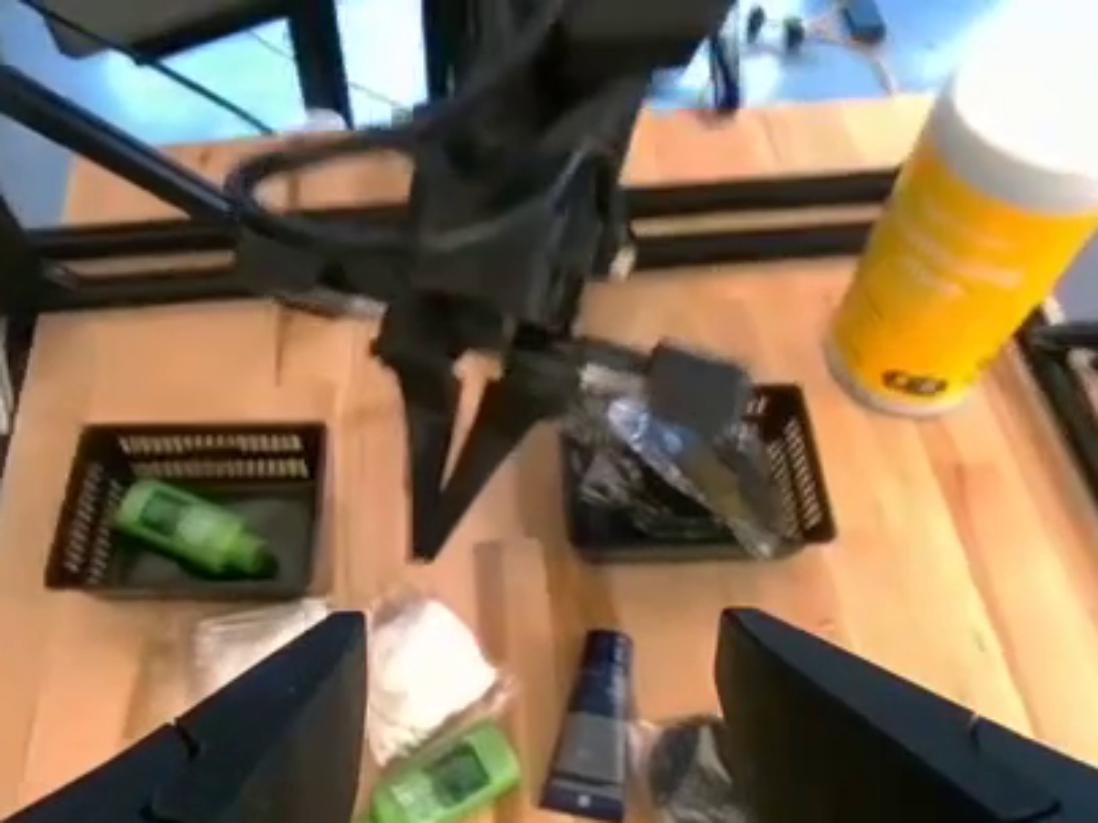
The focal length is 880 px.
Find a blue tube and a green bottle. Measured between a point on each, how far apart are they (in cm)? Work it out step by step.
Blue tube: at (585, 772), depth: about 48.1 cm
Green bottle: at (430, 797), depth: about 46.4 cm
Gap across the image: about 8.4 cm
Depth gap = 48.1 - 46.4 = 1.7 cm
Distance = sqrt(gap across the image^2 + depth gap^2) = sqrt(8.4^2 + 1.7^2) = 8.6 cm
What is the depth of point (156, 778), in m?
0.064
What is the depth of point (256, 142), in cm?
76.7
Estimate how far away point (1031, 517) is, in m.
0.566
